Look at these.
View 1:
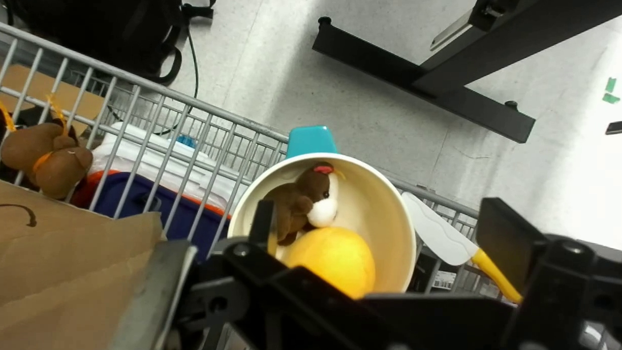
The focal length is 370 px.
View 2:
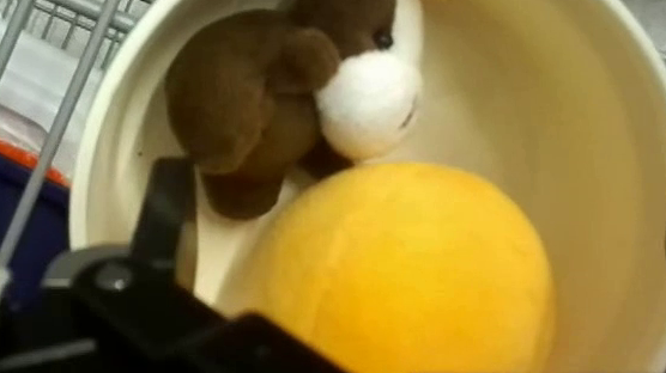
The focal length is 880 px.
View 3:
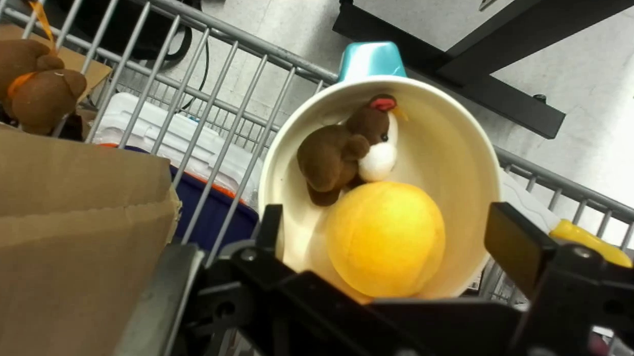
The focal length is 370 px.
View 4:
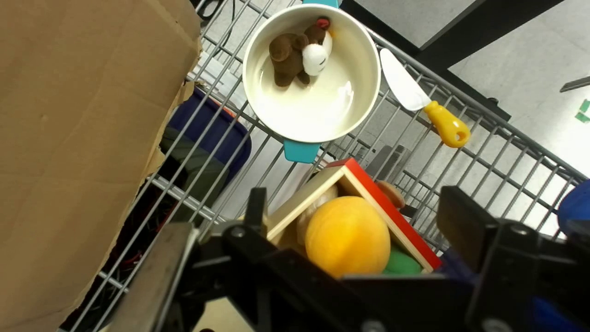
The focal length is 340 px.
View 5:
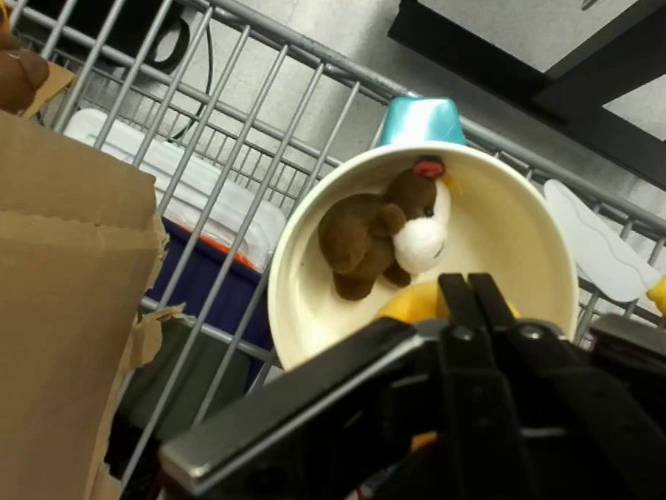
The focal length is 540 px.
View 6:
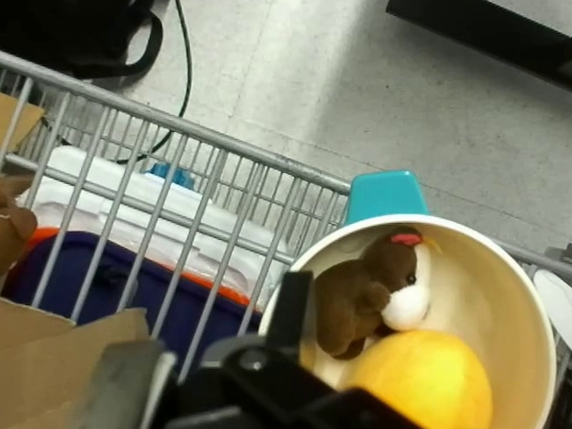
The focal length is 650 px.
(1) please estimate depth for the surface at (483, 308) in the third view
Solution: Approximately 9.5 cm
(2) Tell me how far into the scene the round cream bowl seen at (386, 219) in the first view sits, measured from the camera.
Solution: Approximately 26.2 cm
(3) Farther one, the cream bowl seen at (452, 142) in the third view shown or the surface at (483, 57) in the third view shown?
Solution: The surface at (483, 57) in the third view shown
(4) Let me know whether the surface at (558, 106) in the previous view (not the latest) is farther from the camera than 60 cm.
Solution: Yes
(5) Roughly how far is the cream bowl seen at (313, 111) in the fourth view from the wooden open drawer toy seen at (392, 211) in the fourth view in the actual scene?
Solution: Approximately 12.9 cm
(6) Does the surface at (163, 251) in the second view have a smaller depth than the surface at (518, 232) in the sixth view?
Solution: Yes
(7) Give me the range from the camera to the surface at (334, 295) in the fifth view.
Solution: Approximately 26.0 cm
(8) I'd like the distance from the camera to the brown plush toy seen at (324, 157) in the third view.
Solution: Approximately 19.8 cm
